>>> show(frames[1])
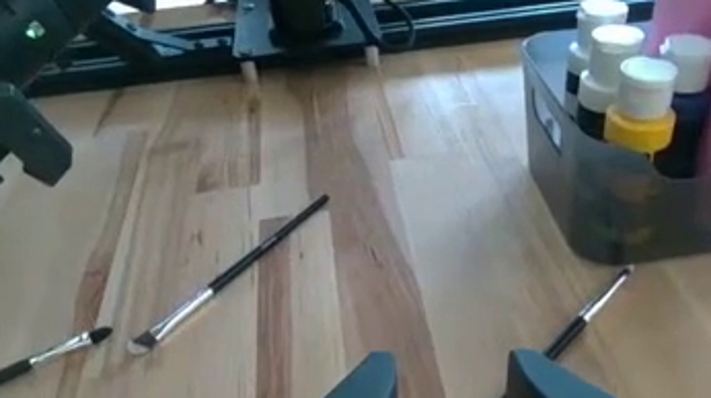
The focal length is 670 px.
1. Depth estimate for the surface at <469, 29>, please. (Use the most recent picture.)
The depth is 605 mm.
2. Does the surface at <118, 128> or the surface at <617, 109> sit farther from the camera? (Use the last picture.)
The farther one is the surface at <118, 128>.
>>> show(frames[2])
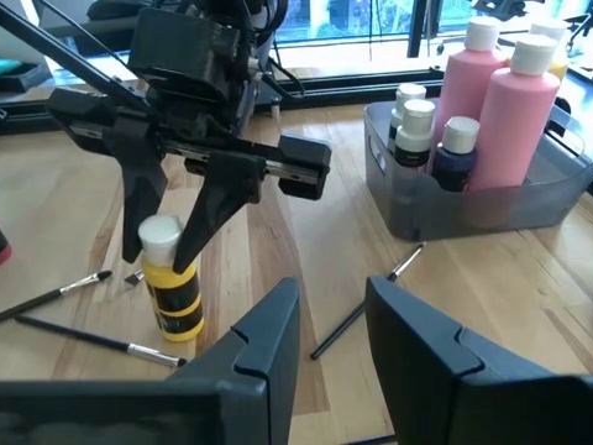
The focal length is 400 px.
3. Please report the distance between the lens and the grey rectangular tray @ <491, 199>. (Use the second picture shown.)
Close to 340 mm.
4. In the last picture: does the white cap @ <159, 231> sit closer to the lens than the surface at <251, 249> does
Yes.
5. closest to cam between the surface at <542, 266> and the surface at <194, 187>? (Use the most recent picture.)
That's the surface at <542, 266>.
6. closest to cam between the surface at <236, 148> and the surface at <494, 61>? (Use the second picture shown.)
It's the surface at <236, 148>.
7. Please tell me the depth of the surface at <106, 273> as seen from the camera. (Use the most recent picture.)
About 346 mm.
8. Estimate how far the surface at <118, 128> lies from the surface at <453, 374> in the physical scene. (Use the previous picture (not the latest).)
The distance is about 355 mm.
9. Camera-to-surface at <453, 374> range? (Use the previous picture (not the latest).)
309 mm from the camera.
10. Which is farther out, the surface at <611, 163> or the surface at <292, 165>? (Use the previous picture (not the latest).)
The surface at <292, 165>, it's more distant.
